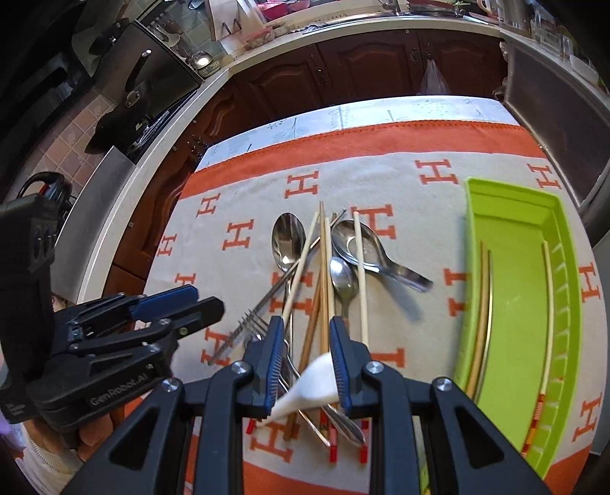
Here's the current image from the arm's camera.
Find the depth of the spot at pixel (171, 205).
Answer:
50 cm
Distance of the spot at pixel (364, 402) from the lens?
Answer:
7 cm
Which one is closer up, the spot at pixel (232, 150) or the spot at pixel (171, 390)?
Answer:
the spot at pixel (171, 390)
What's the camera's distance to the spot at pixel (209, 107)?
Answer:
59 cm
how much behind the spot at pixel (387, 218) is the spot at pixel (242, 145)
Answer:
19 cm
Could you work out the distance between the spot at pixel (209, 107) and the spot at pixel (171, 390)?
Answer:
80 cm
